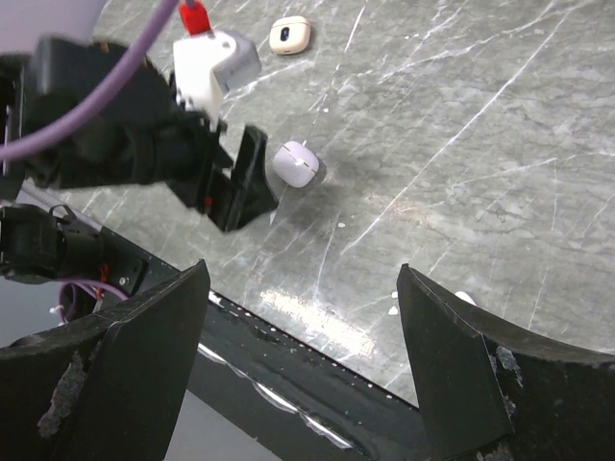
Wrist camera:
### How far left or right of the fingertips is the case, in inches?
Left by 0.8 inches.

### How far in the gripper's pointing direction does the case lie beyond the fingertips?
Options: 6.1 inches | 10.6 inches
10.6 inches

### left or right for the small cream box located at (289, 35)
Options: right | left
left

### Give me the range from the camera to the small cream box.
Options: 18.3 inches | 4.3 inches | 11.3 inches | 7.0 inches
18.3 inches

